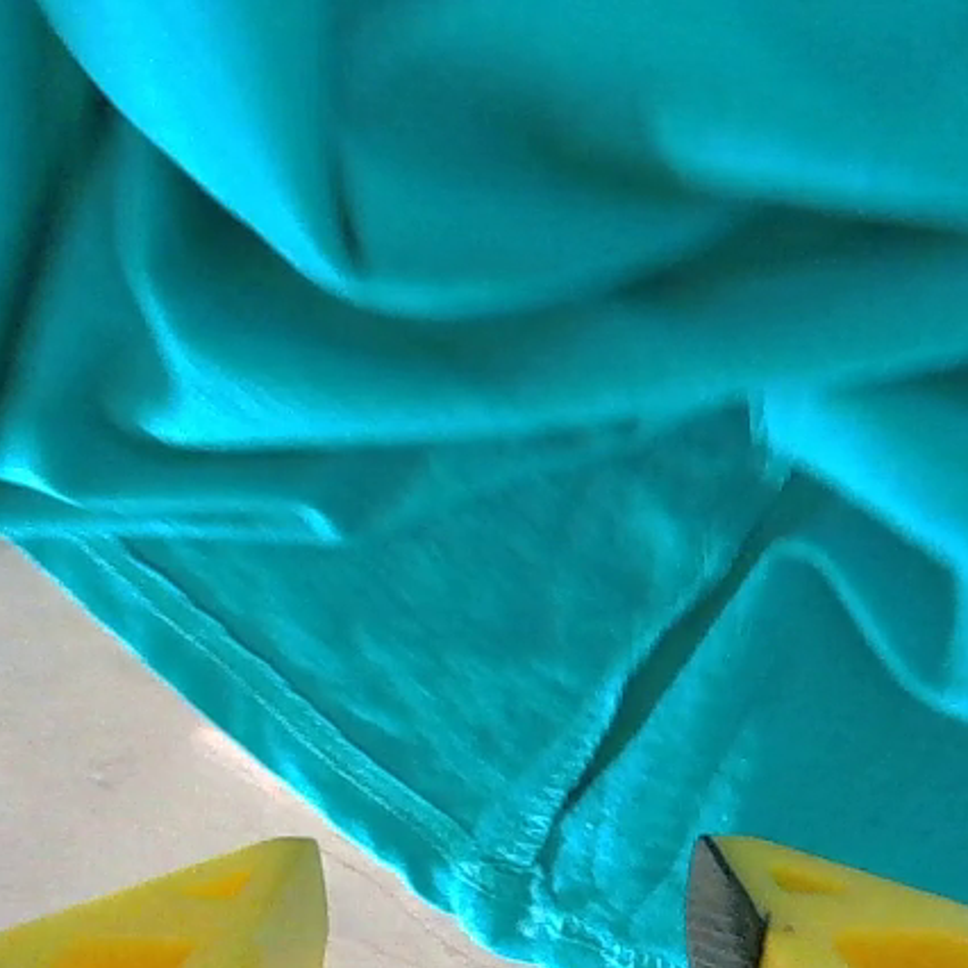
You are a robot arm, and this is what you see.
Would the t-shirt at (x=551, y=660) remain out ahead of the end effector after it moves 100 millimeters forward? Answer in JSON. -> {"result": false}
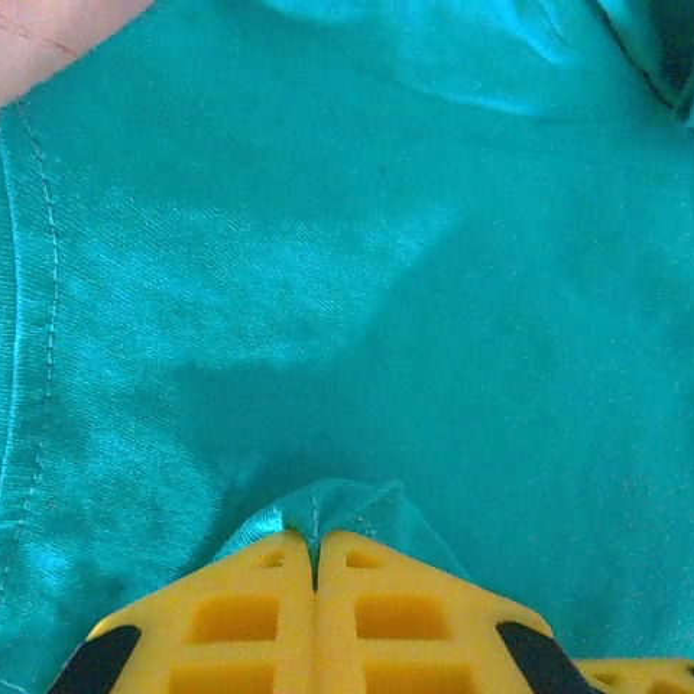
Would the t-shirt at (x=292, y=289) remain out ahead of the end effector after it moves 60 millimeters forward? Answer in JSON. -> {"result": false}
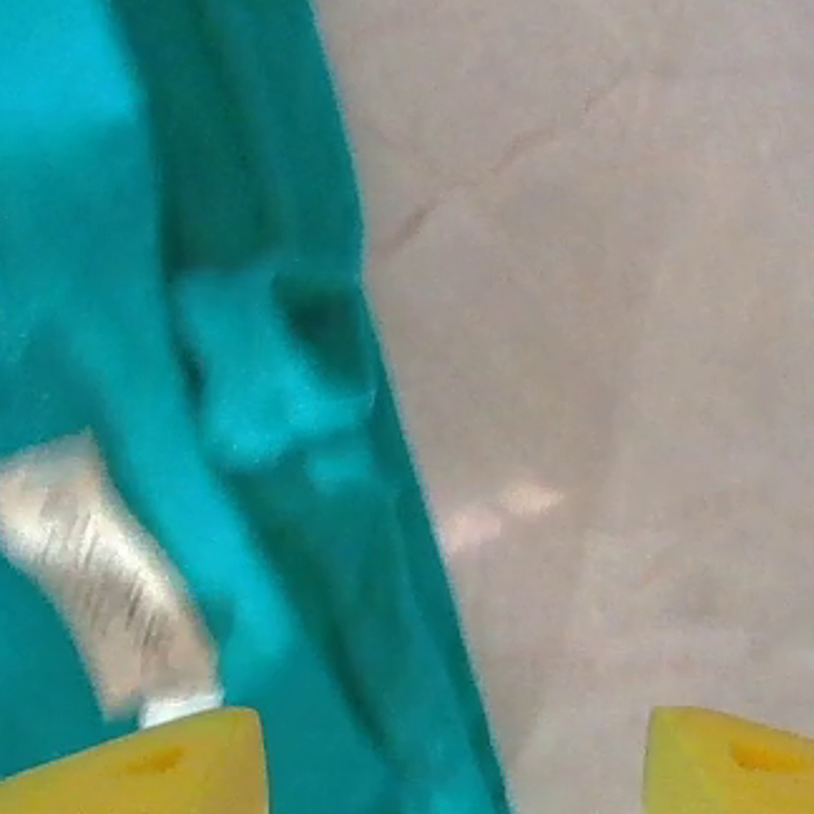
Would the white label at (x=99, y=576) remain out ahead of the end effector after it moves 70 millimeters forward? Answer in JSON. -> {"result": false}
